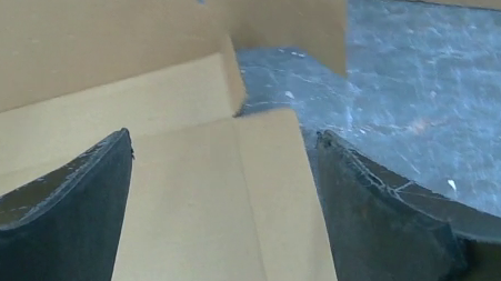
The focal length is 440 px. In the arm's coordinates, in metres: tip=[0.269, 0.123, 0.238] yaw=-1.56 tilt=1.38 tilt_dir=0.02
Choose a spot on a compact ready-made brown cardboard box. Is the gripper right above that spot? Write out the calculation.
Compact ready-made brown cardboard box: at (41, 24)
Where the gripper would land: (245, 245)
Error right in the image ≈ -0.152 m
Error up in the image ≈ 0.152 m
Image right, in the arm's axes = (cos(yaw), sin(yaw)) = (cos(-1.56), sin(-1.56)) = (0.011, -1.000)
Image up, in the arm's axes = (-sin(yaw), cos(yaw)) = (1.000, 0.011)
Move = error right · image right + error up · image up = -0.152 · (0.011, -1.000) + 0.152 · (1.000, 0.011) = (0.150, 0.154) m
Target = tip + move = (0.269, 0.123) + (0.150, 0.154) = (0.419, 0.277) m
Distance to move = √(0.150² + 0.154²) = 0.215 m
Lined up (within 0.02 m)? 0.215 ≥ 0.02, so no
